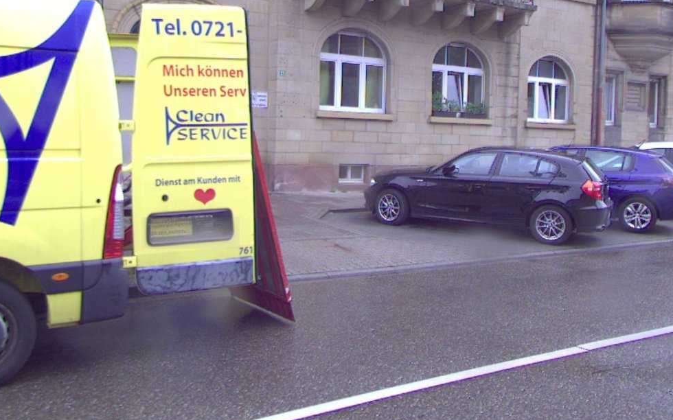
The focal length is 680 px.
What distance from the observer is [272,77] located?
14.5 meters

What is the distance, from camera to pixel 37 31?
4.24 meters

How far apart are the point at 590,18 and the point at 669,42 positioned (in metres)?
4.18

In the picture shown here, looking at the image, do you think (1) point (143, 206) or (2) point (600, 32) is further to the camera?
(2) point (600, 32)

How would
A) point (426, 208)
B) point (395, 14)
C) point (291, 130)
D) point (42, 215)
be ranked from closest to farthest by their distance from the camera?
point (42, 215) < point (426, 208) < point (291, 130) < point (395, 14)

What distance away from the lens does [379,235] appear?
10216 mm

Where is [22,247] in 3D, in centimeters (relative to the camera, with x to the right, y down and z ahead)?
(-195, 22, 416)

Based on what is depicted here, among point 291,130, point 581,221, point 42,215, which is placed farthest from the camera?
point 291,130

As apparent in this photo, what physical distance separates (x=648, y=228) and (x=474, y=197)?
3611 millimetres

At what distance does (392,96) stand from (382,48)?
45.1 inches

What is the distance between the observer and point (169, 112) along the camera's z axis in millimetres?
4680

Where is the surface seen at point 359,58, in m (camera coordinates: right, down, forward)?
(0.55, -3.49, 15.98)

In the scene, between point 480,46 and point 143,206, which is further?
point 480,46

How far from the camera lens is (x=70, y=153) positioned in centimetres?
433

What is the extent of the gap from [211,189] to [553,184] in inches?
284

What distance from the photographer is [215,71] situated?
4837 millimetres

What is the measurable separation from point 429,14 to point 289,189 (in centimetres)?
572

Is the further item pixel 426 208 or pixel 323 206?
pixel 323 206

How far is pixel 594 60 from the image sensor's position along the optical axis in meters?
20.9

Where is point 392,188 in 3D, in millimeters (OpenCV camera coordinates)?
(967, -374, 11855)

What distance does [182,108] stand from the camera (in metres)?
4.73

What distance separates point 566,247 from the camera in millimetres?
10457

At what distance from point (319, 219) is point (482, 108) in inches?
332
